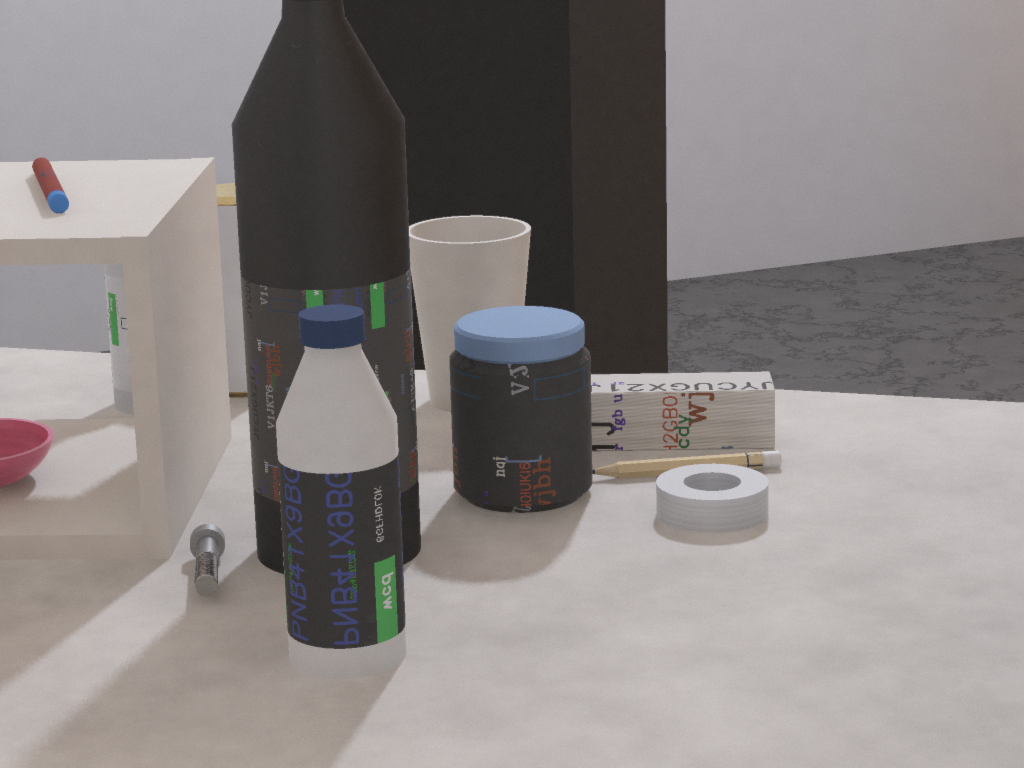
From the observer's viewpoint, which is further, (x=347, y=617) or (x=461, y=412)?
(x=461, y=412)

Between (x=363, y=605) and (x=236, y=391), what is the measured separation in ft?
1.543

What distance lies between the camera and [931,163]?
4.928 metres

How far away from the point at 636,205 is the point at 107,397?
1.654 meters

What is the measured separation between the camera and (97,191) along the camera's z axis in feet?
4.325

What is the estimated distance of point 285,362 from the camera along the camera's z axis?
118.9cm

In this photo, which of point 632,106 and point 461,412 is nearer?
point 461,412

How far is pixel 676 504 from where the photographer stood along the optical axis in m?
1.273

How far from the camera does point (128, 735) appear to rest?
104.0cm

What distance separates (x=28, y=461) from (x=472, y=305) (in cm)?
30.2

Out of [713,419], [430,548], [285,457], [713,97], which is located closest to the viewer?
[285,457]

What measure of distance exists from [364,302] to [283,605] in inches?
6.24

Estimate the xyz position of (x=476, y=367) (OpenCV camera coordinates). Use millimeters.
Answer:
(-20, -9, 1289)

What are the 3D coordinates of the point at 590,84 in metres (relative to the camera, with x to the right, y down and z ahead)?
(0.095, -0.363, 2.841)

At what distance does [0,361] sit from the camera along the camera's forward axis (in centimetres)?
163.7

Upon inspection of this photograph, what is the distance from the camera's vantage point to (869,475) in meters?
1.355

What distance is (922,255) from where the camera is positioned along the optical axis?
16.140 ft
